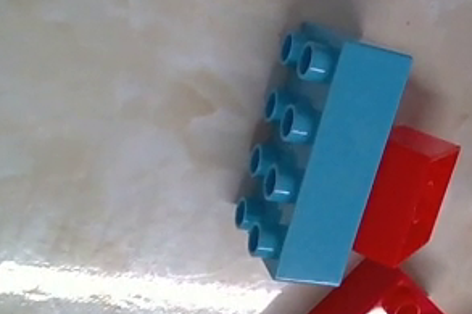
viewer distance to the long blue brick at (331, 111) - 15.1 centimetres
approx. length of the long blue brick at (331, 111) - 6.2 centimetres
